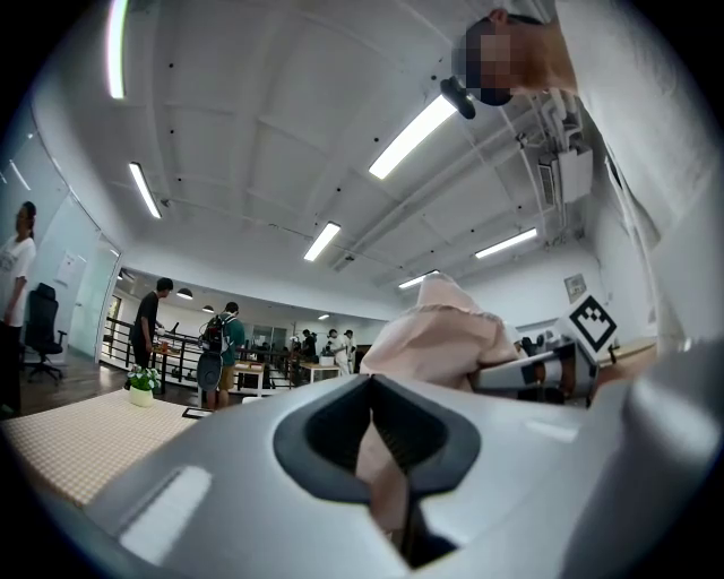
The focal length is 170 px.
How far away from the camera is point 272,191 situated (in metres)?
2.572

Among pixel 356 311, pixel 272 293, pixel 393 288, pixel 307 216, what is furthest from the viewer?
pixel 393 288

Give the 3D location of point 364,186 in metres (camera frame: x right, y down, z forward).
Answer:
(0.007, -1.630, 2.484)

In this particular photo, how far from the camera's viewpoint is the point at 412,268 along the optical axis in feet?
14.765

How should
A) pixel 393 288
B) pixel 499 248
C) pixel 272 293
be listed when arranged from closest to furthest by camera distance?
pixel 499 248 → pixel 272 293 → pixel 393 288

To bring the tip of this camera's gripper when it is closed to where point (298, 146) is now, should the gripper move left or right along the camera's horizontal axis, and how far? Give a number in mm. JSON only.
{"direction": "left", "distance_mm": 932}

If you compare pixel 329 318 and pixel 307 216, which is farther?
pixel 329 318

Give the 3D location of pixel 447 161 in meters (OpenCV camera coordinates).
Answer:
(1.157, -1.772, 1.915)

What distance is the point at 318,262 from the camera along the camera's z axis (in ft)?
14.433

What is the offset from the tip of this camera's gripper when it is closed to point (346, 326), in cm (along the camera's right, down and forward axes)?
(-63.0, 130.6, 579.0)

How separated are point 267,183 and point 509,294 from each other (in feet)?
18.173

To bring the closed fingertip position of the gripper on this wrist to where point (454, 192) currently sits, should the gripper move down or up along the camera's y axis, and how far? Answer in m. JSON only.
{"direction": "up", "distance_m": 1.572}

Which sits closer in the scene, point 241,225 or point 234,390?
point 234,390

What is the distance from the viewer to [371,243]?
11.471 ft

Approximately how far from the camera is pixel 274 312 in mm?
5283

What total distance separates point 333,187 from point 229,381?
3.179 metres

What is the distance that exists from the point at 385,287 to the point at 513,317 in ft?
12.013

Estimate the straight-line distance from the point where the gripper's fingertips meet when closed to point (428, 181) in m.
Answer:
2.764

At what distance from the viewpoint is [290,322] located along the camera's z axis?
5399 mm

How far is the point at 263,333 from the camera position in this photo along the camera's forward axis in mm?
4934

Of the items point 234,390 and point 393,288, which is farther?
point 393,288

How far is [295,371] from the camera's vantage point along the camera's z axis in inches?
141.27

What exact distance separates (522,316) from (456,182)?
330.2 cm

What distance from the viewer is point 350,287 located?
4.767 m

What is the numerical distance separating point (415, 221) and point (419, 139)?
189.2cm

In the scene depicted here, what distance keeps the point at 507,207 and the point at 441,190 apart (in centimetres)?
137.8

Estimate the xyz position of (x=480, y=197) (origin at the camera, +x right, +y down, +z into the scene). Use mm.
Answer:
(1914, -1501, 2305)
